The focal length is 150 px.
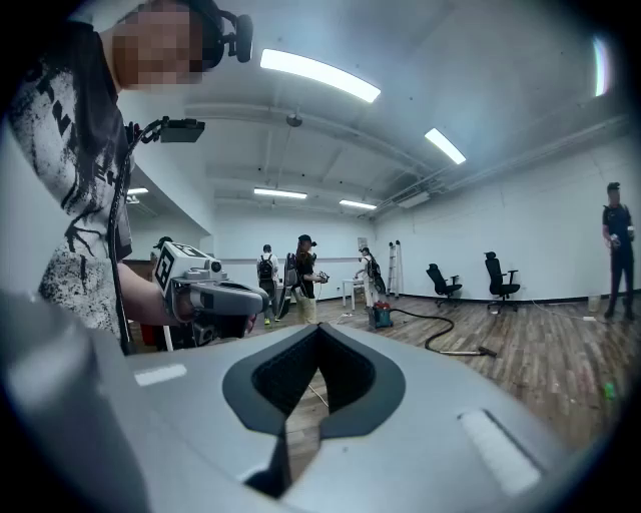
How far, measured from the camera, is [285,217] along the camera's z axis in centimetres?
453.7

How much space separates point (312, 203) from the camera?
14.997 feet

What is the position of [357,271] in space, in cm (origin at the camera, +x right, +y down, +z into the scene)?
(124.3, 63.5, 533.3)

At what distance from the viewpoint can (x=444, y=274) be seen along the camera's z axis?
3422 mm

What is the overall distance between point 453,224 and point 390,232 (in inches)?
87.65

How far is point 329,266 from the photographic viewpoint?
4934mm

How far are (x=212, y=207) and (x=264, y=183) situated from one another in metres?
1.636

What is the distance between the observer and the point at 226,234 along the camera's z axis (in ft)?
12.592

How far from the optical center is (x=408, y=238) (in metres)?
4.515

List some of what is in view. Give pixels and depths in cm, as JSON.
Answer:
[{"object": "vacuum cleaner", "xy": [381, 317], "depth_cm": 246.2}]

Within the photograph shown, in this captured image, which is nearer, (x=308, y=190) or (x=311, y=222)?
(x=308, y=190)

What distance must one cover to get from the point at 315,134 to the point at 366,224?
4071mm

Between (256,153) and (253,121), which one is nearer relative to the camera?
(253,121)

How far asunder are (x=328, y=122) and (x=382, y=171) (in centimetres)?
205.0

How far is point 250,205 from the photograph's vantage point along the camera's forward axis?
4.160 metres

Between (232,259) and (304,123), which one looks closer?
(304,123)

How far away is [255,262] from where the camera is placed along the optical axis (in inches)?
162.59

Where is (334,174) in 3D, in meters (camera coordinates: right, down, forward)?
(0.294, -1.980, 3.570)
